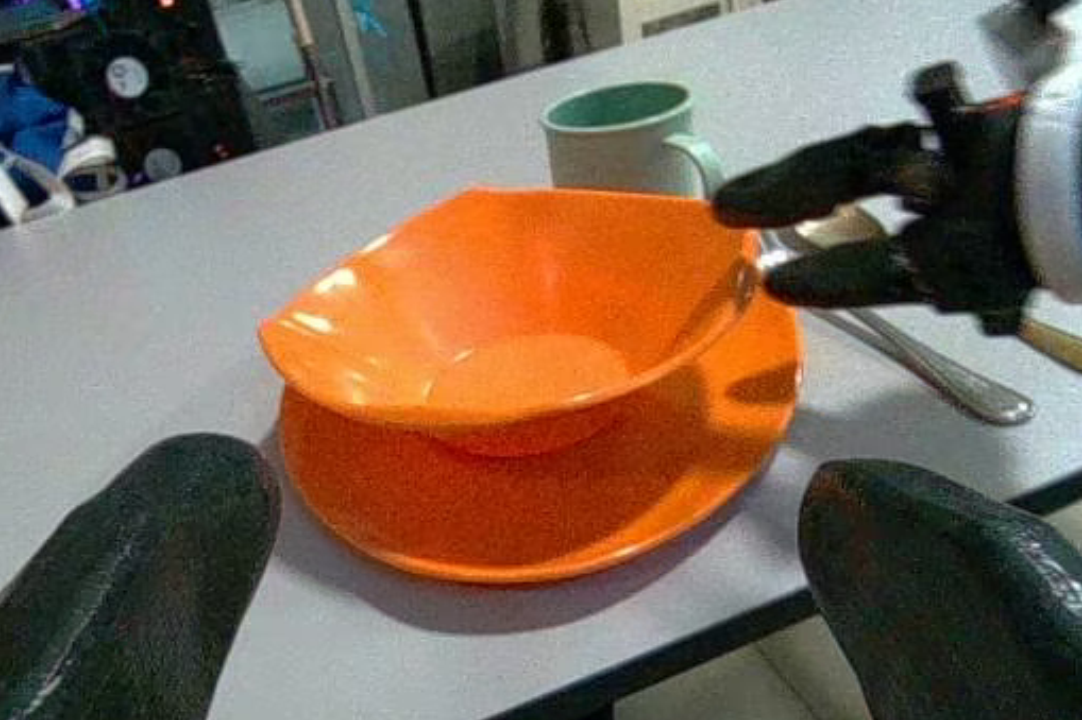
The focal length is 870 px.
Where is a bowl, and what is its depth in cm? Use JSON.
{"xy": [500, 328], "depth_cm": 39.2}
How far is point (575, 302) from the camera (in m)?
0.384
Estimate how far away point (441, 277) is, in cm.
39.5
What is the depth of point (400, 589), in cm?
29.2
